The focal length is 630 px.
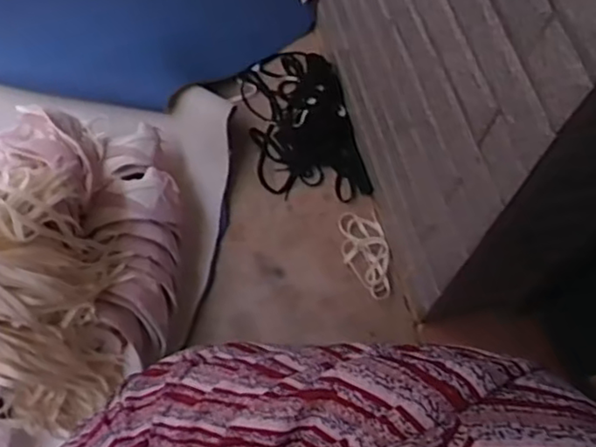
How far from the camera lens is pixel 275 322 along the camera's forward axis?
100.8cm

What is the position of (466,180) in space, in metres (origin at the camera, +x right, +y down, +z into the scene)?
(0.188, -0.048, 0.709)

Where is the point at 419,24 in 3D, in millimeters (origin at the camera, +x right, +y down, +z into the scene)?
(144, -236, 751)

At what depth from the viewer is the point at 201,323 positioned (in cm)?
103.5

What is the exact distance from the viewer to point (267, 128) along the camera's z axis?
46.61 inches

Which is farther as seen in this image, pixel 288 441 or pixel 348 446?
pixel 288 441

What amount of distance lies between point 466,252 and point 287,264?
0.377 m

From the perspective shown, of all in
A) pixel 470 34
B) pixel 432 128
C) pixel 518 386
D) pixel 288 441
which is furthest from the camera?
pixel 432 128

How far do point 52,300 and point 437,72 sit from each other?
520mm

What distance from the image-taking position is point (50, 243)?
2.568 ft

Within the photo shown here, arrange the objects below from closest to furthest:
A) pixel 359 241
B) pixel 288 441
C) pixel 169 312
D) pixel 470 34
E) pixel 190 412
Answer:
pixel 288 441 < pixel 190 412 < pixel 470 34 < pixel 169 312 < pixel 359 241

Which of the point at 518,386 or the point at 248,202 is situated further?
the point at 248,202

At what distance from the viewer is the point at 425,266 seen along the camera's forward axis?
917mm

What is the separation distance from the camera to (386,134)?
3.154 feet

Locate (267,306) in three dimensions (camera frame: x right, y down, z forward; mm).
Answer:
(-49, 133, 1020)

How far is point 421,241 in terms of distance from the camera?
90.5 cm

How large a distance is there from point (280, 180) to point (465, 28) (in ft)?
1.802

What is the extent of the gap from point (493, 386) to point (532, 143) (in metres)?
0.374

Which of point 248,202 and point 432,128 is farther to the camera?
point 248,202

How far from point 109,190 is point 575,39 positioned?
27.20 inches

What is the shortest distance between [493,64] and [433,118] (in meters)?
0.169

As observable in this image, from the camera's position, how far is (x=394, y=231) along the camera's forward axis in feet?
3.375

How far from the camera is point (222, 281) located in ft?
3.440
